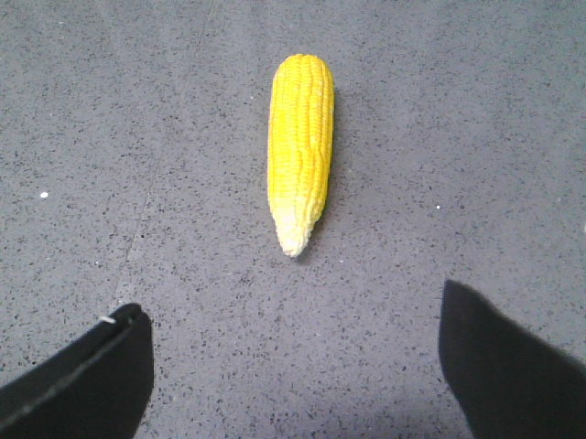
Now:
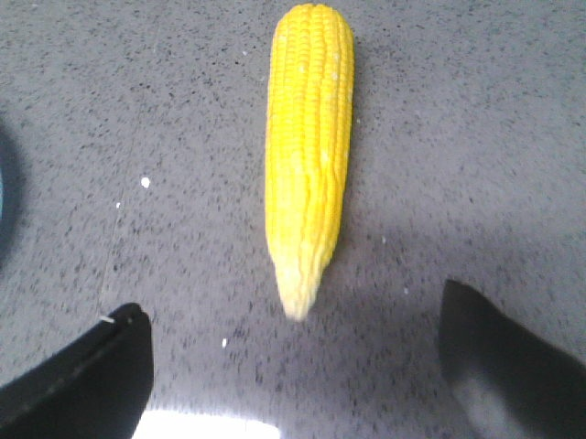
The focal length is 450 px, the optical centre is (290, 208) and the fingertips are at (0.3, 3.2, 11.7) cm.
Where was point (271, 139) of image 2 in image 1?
[272, 133]
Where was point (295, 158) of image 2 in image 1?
[290, 140]
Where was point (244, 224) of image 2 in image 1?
[250, 205]
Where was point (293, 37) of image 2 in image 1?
[288, 72]
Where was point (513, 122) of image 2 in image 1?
[458, 138]
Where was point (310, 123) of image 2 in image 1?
[302, 119]
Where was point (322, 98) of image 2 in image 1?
[311, 106]
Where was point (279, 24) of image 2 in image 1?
[279, 67]
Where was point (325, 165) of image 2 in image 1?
[313, 145]
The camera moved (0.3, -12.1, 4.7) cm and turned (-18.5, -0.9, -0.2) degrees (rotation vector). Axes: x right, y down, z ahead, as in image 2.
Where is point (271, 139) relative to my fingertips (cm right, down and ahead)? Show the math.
Same point in image 1: (272, 133)
Lens distortion: small
With the camera's turn undone = (272, 133) rotated by (18.5, 0.9, 0.2) degrees = (278, -31)
Parallax in y = -31 - 139 = -170 px
Pixels from centre = -31 - 208 = -239 px
Depth = (focal length · move down - pixels from centre · move ahead) / parallax = (450 · (-12.1) - (-239) · 4.7) / (-170) = (-5445 - (-1123.3)) / (-170) = -4321.7 / (-170) = 25.4 cm
Right of the camera = (x - centre x) · depth / focal length = (271 - 290) · 25.4 / 450 = -1.1 cm
Down from the camera = (y - centre y) · depth / focal length = (139 - 208) · 25.4 / 450 = -3.9 cm
From the fingertips = (right, down, depth) - fingertips = (-1.1, -3.9, 25.4) - (0.3, 3.2, 11.7) = (-1.4, -7.1, 13.7) cm
Would the fingertips close on that exact spot? no
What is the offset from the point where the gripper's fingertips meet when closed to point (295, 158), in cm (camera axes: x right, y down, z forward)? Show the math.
Same point in image 1: (290, 140)
Lens distortion: small
With the camera's turn undone = (290, 140) rotated by (18.5, 0.9, 0.2) degrees = (298, -22)
Parallax in y = -22 - 158 = -180 px
Pixels from centre = -22 - 208 = -230 px
Depth = (focal length · move down - pixels from centre · move ahead) / parallax = (450 · (-12.1) - (-230) · 4.7) / (-180) = (-5445 - (-1081)) / (-180) = -4364 / (-180) = 24.2 cm
Right of the camera = (x - centre x) · depth / focal length = (295 - 290) · 24.2 / 450 = 0.3 cm
Down from the camera = (y - centre y) · depth / focal length = (158 - 208) · 24.2 / 450 = -2.7 cm
From the fingertips = (right, down, depth) - fingertips = (0.3, -2.7, 24.2) - (0.3, 3.2, 11.7) = (0.0, -5.9, 12.5) cm
Would the fingertips close on that exact spot? no
